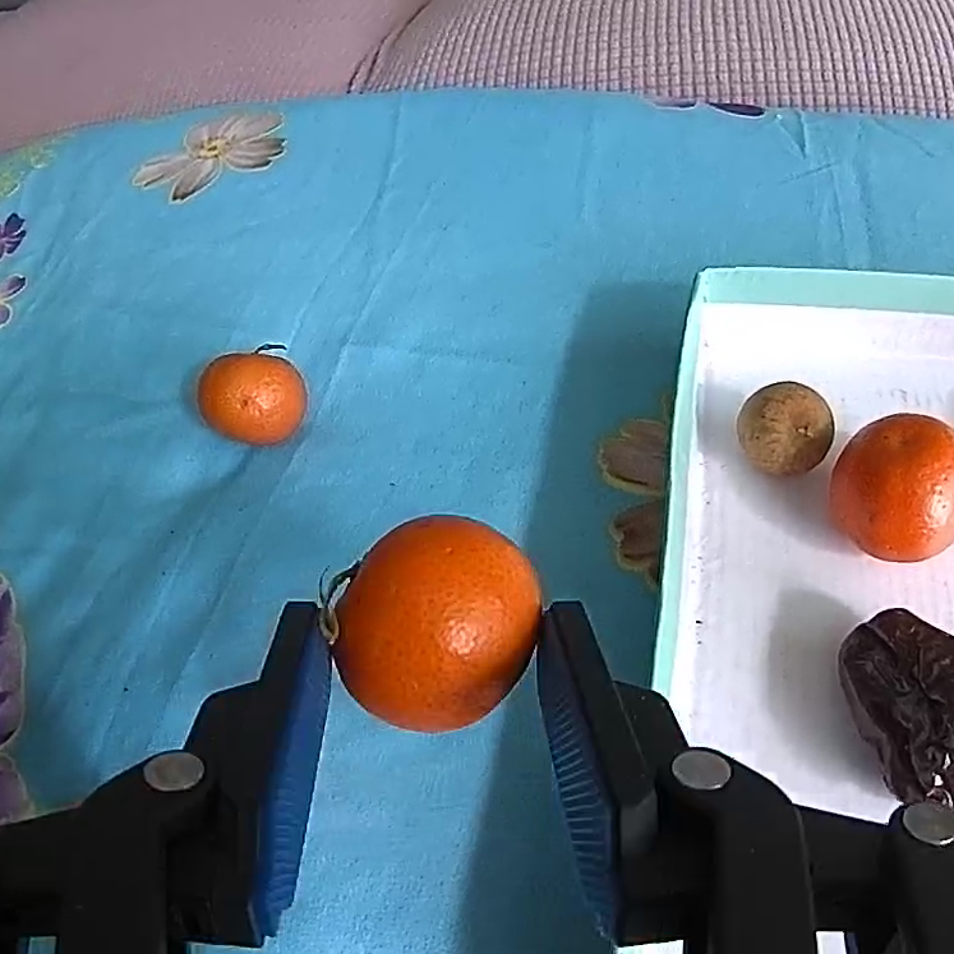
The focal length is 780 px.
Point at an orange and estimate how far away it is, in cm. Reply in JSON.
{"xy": [432, 626], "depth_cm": 10.8}
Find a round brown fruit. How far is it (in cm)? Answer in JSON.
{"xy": [787, 424], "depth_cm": 18.7}
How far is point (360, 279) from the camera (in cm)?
29.5
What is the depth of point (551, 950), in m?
0.141
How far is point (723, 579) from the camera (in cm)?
18.7
